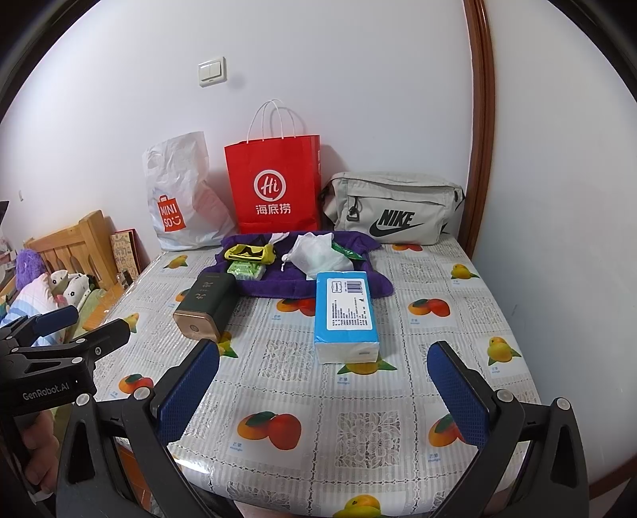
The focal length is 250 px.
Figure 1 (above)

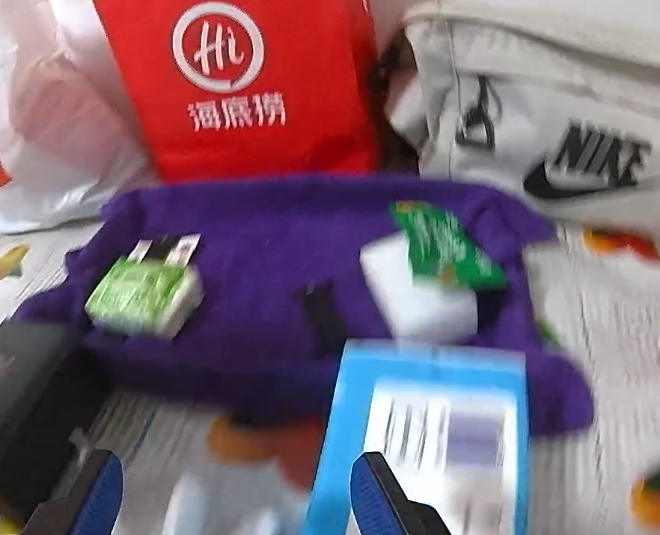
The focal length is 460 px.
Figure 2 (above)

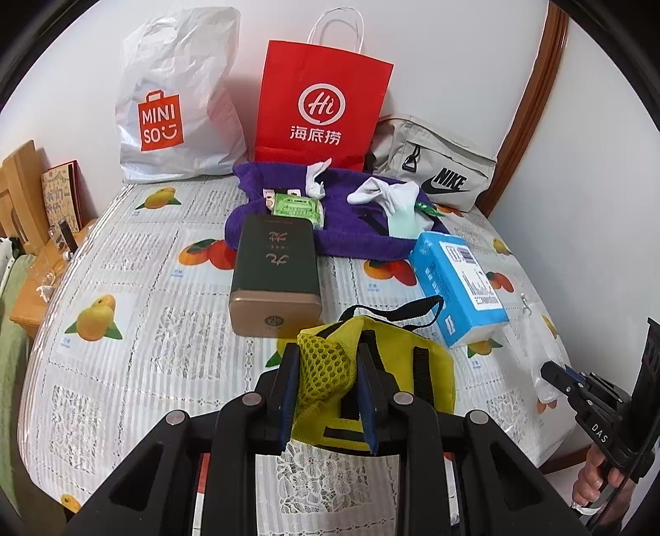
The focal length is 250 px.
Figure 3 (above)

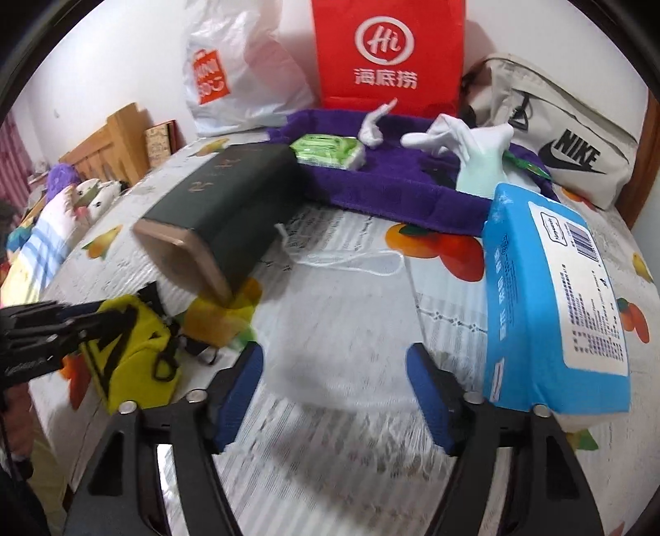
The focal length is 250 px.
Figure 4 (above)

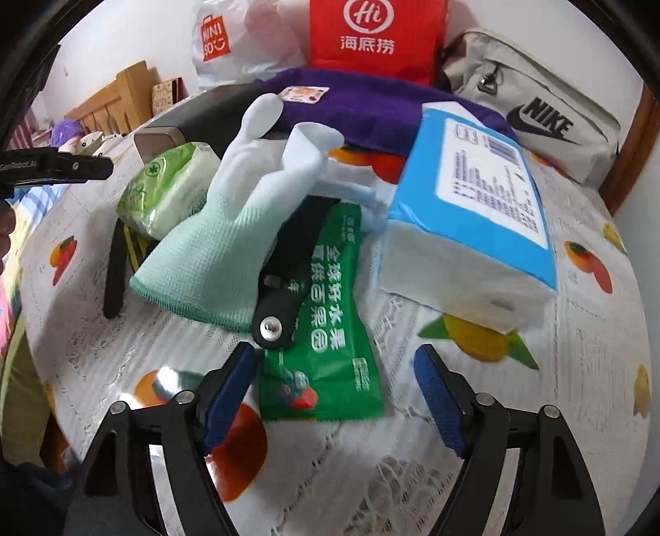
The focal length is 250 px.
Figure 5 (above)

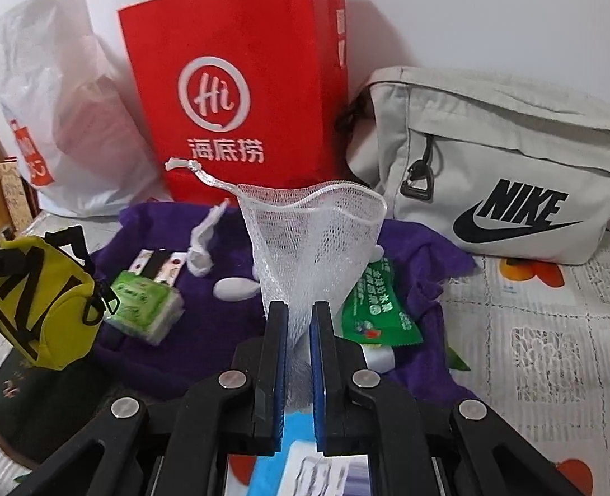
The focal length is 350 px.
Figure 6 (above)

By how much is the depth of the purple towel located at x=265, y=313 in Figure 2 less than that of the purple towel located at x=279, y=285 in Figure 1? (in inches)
5.4 inches
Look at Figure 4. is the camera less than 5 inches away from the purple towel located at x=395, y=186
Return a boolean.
false
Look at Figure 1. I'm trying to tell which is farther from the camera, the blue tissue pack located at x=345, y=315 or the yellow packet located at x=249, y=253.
the yellow packet
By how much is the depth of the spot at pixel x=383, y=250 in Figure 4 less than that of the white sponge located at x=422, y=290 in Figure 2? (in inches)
3.3 inches
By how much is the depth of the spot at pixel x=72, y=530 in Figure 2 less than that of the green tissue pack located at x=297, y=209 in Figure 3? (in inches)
10.7 inches
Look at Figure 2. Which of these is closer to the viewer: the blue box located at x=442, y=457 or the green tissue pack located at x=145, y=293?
the blue box
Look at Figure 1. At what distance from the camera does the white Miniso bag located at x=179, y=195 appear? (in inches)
20.5 inches
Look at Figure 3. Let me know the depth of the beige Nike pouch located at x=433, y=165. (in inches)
18.6 inches
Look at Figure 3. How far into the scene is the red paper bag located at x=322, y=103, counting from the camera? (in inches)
14.6 inches
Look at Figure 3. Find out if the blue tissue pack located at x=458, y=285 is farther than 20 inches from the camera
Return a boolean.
false
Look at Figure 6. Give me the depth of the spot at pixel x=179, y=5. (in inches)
10.3 inches
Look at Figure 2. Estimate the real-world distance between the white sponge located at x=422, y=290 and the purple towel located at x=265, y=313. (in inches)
4.4 inches
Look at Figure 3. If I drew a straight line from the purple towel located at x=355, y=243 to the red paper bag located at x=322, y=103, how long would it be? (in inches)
11.1 inches
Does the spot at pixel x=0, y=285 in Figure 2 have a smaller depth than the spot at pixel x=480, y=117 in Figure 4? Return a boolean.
false
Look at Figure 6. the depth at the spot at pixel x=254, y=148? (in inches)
13.8 inches
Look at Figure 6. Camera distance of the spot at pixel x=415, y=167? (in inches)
12.4 inches
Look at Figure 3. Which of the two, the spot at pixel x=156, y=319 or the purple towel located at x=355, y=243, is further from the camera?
the purple towel located at x=355, y=243
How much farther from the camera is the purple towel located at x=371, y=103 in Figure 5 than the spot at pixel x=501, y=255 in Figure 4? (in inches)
6.3 inches
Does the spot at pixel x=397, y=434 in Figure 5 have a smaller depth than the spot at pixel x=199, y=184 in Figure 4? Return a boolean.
true
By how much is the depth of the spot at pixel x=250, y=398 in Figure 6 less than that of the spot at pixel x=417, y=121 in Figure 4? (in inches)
8.7 inches
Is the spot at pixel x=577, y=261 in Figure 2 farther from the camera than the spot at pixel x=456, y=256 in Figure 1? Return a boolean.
false
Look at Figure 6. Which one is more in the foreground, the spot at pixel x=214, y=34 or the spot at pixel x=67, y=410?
the spot at pixel x=67, y=410
